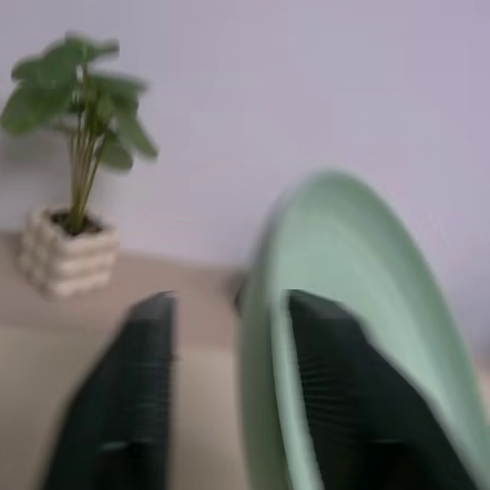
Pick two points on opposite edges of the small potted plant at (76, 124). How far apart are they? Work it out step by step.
True size: about 27.8 cm
Edge pixels: (65, 37), (99, 287)
Size in pixels = sqrt((99 - 65)^2 + (287 - 37)^2) = 252 px
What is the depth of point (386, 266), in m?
0.228
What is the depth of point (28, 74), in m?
0.426
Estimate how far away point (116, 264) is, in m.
0.620
